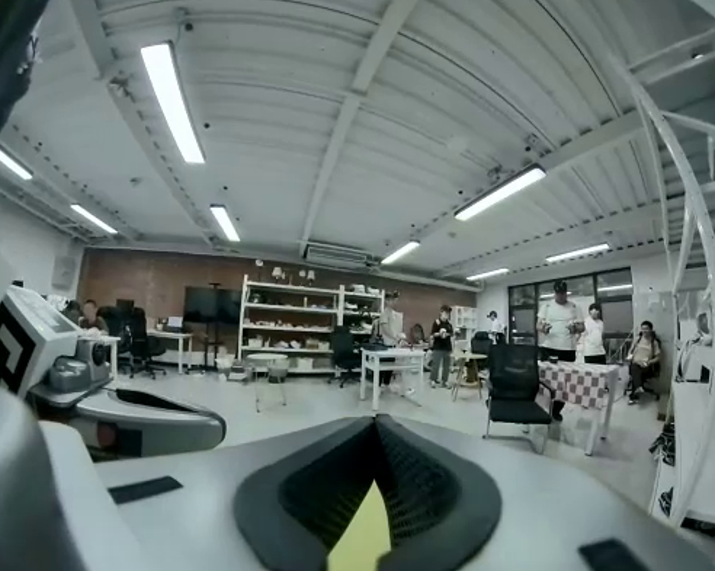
Depth comparison of point 263,381 and point 423,307: the farther is point 423,307.
The photo places point 438,298 at a depth of 5.67 m.
Taking depth into account, point 329,300 and point 349,406 are 2.51 m apart.
